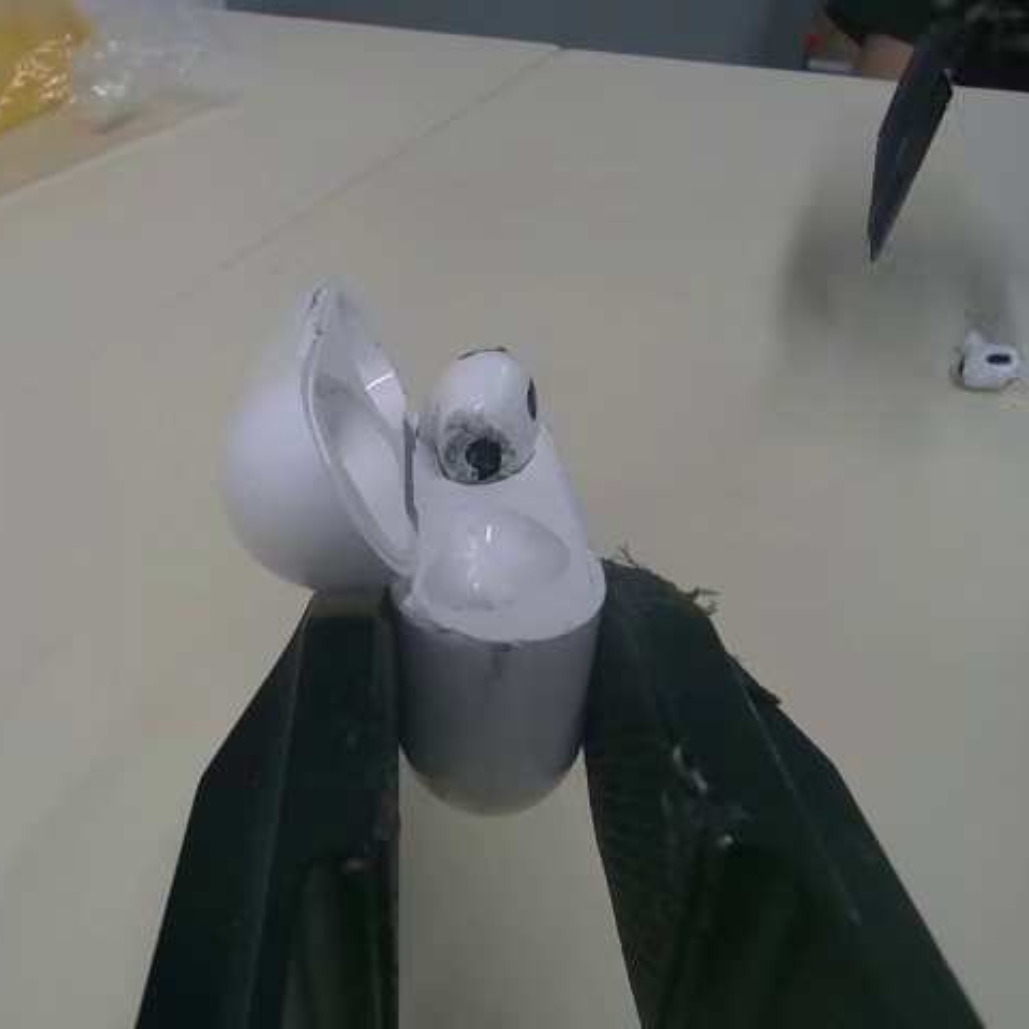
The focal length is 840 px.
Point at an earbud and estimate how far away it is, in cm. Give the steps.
Location: (481, 423)
Endpoints: (421, 416), (537, 416)
Apparent span = 537 - 421 = 116 px
Physical span ≈ 1.3 cm
Distance = focal length · physical span / apparent span = 840 · 1.3 / 116 = 9.4 cm
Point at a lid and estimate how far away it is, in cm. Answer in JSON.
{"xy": [318, 449], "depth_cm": 7.0}
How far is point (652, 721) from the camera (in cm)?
6.5
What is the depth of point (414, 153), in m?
0.44
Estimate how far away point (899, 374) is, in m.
0.27
